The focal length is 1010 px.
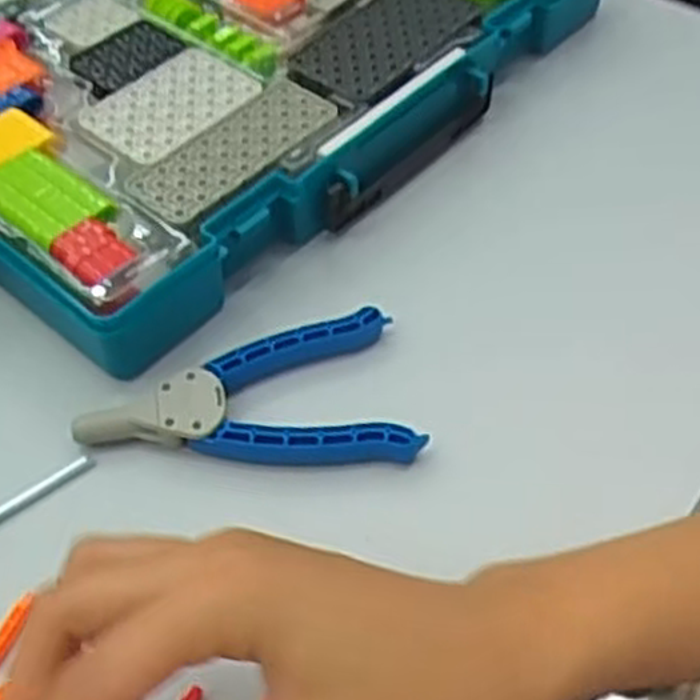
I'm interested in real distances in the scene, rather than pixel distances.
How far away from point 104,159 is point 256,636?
0.267 metres

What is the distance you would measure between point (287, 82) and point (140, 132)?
74 millimetres

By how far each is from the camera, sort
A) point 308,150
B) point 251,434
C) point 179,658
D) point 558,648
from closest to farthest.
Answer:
point 179,658 < point 558,648 < point 251,434 < point 308,150

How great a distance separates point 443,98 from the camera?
487 mm

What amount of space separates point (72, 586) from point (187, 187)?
0.208m

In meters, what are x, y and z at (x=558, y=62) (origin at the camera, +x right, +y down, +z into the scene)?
(0.114, -0.158, 0.554)

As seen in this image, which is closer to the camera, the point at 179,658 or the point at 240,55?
the point at 179,658

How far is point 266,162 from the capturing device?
44.0cm

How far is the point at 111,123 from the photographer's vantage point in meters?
0.453

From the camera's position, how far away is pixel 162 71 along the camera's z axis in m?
0.477

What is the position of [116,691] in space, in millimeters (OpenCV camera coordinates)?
(-56, 82, 241)

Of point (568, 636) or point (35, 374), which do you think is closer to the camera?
point (568, 636)

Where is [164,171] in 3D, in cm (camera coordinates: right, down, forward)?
(-8.0, -7.7, 43.5)

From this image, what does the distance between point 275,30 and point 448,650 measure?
0.346 metres

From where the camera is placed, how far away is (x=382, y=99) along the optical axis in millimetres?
476

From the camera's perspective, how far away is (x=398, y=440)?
382 millimetres

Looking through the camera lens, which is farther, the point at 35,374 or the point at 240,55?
the point at 240,55

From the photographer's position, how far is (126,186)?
1.405ft

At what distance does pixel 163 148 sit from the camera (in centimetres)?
44.5

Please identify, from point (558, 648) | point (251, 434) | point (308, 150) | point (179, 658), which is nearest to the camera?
point (179, 658)

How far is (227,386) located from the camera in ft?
1.328

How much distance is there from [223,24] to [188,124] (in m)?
0.082

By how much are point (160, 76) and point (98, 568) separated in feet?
0.902
